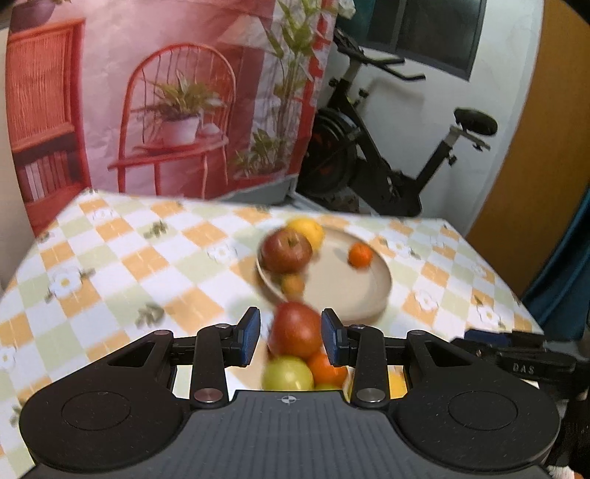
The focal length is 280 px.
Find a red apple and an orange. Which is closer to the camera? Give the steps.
Red apple: pixel (285, 251), depth: about 34.1 cm
Orange: pixel (359, 253), depth: about 40.8 cm
Compare the depths: 34.1 < 40.8
Answer: red apple
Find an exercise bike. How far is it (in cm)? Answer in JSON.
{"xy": [332, 167], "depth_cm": 139.2}
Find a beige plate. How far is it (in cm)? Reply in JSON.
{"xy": [357, 295], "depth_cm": 37.4}
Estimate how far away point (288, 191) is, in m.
1.467
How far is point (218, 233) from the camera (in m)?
0.434
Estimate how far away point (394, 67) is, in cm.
119.7
